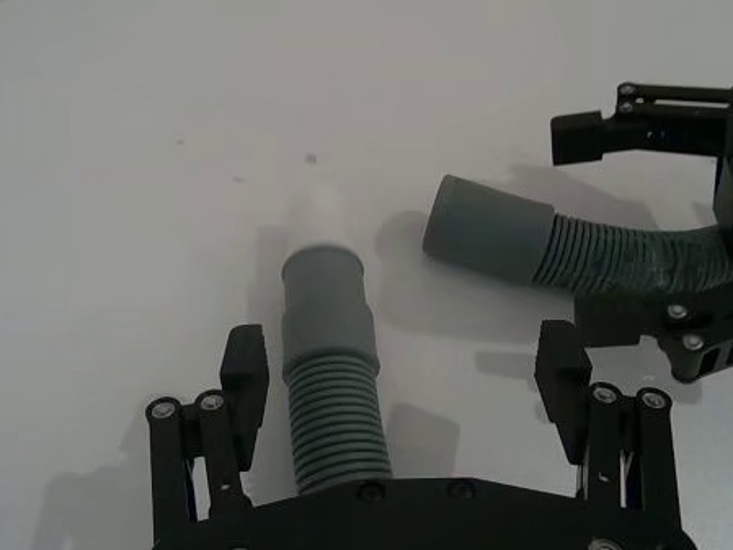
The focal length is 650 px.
> which one closer to camera, point (275, 513) or point (725, 43)?
point (275, 513)
> If you measured from the camera, would point (147, 20) or point (260, 226) be closer?
point (260, 226)
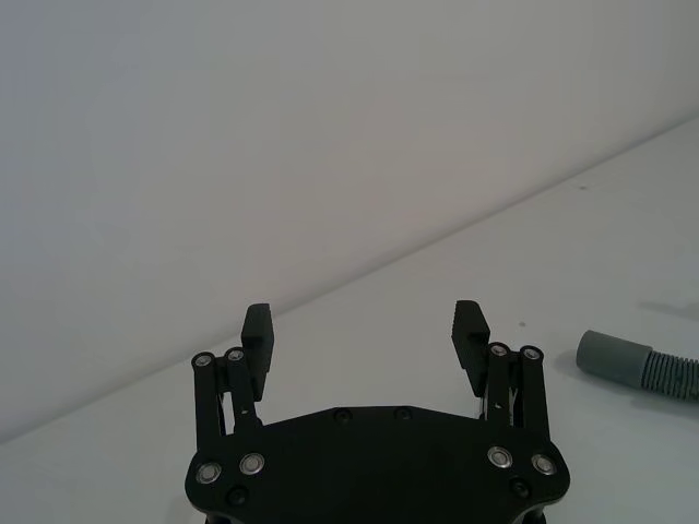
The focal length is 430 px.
> which one closer to camera, point (535, 502) or point (331, 71)?
point (535, 502)
> If you measured from the camera, would point (66, 55) or point (293, 139) be closer?
point (66, 55)
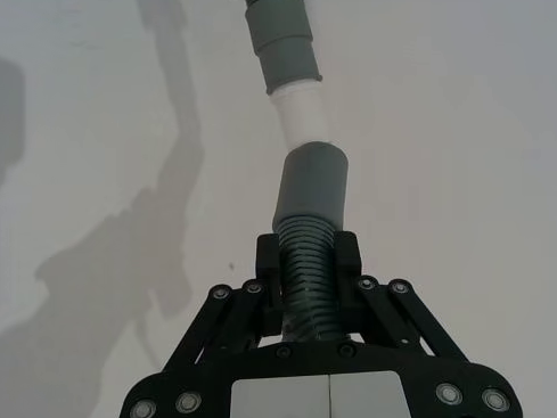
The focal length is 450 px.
> which one closer to camera, point (101, 132) or point (550, 384)?
point (101, 132)
> If you measured from the camera, would point (37, 62) or point (170, 402) be closer?
point (170, 402)
